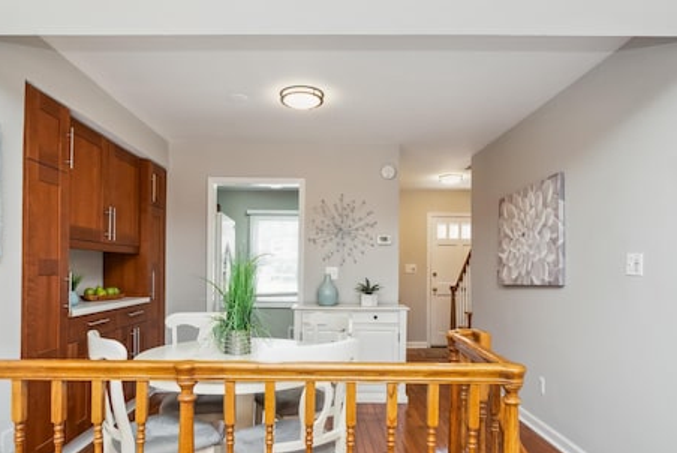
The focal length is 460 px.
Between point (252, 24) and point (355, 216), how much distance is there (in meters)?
2.79

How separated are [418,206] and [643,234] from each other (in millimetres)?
4741

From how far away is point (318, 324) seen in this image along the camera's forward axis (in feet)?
13.2

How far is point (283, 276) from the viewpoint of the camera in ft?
21.5

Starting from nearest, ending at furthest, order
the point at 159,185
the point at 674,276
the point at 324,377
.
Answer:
the point at 324,377 < the point at 674,276 < the point at 159,185

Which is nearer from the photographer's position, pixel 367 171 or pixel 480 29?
pixel 480 29

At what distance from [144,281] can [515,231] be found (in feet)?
10.2

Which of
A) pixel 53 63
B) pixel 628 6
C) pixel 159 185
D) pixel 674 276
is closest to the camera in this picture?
pixel 628 6

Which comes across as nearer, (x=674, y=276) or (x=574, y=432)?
(x=674, y=276)

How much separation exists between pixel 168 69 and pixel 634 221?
2.74 metres

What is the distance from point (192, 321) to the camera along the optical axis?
9.88ft

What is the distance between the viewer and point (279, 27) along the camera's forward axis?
1.88 meters

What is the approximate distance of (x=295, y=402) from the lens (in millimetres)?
2534

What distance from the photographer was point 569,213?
3.02 meters

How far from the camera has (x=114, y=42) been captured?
2477mm

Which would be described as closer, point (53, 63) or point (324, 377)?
point (324, 377)

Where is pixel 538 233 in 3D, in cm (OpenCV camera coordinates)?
(140, 6, 334)

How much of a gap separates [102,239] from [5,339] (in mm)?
1246

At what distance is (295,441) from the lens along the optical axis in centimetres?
184

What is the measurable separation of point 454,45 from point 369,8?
3.21 feet

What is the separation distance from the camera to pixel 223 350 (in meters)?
2.35

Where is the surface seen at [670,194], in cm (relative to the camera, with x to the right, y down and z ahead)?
(153, -14, 222)

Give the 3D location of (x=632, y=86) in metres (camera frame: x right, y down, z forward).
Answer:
(1.52, -0.72, 2.53)
